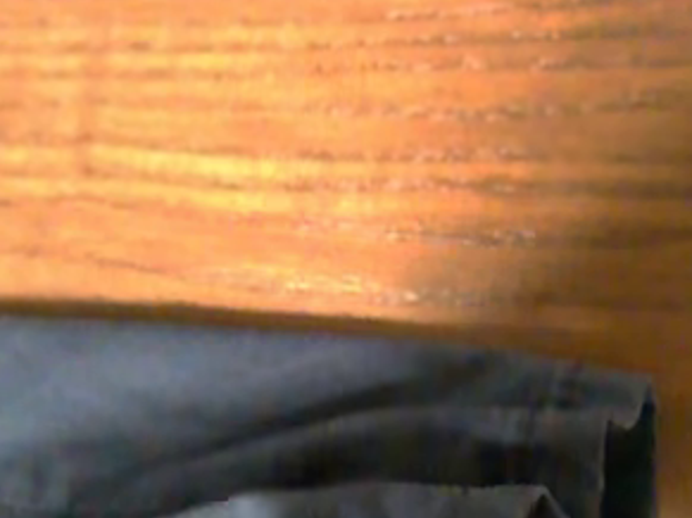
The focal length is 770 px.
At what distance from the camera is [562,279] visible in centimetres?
12.4

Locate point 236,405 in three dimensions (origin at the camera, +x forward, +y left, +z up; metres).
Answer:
(0.136, 0.019, -0.026)

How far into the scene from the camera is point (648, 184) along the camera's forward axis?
12.0 cm

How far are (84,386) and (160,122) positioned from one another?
0.173 ft

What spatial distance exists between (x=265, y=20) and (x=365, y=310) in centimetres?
5.7

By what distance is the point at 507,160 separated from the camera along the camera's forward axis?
0.421 feet

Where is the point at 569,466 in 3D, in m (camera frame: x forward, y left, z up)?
(0.111, -0.033, -0.031)

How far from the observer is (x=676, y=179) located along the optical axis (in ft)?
0.390

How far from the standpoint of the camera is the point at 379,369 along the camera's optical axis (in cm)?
12.9

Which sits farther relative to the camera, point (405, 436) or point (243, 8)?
point (243, 8)

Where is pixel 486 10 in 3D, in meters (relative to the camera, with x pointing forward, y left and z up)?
(0.132, -0.024, 0.042)

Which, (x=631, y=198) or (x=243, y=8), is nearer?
(x=631, y=198)

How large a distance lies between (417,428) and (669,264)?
0.047 m

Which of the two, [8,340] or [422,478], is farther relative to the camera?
[8,340]

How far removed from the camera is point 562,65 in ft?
0.416

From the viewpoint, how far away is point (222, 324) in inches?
5.64

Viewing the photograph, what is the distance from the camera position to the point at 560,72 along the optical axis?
127 mm

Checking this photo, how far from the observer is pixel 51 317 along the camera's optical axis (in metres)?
0.157

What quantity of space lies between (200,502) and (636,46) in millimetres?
105

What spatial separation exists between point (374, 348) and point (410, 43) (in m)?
0.053
